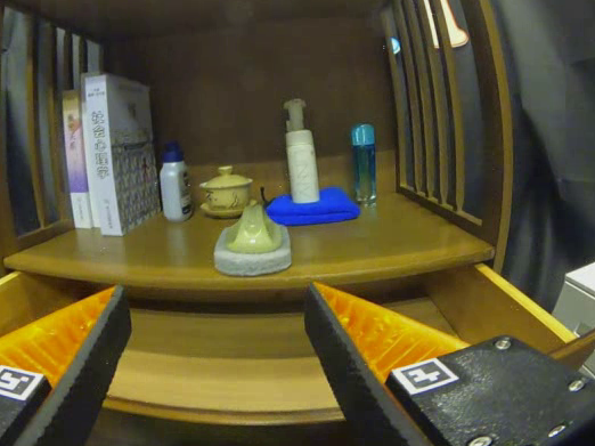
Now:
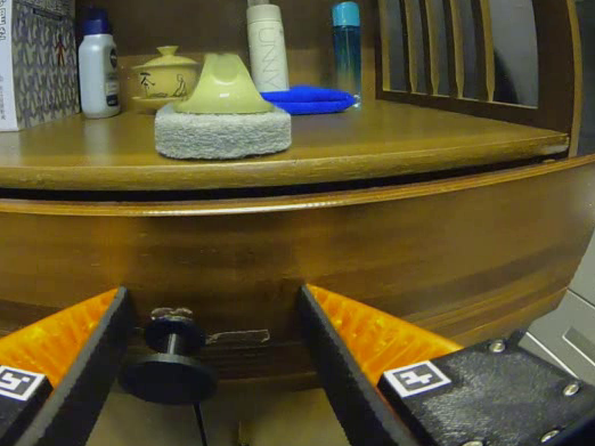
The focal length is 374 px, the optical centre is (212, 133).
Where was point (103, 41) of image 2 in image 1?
[177, 168]
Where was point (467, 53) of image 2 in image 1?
[447, 163]
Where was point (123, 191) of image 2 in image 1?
[196, 291]
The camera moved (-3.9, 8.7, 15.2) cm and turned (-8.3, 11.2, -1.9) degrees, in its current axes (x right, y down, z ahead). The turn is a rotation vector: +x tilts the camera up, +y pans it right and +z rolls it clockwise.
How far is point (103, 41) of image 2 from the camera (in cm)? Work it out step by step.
Match in image 1: (177, 168)
Lens distortion: too large to triangulate
Depth ≈ 37.8 cm
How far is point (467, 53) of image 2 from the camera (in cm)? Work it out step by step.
Match in image 1: (447, 163)
Lens distortion: too large to triangulate
Depth ≈ 29.7 cm
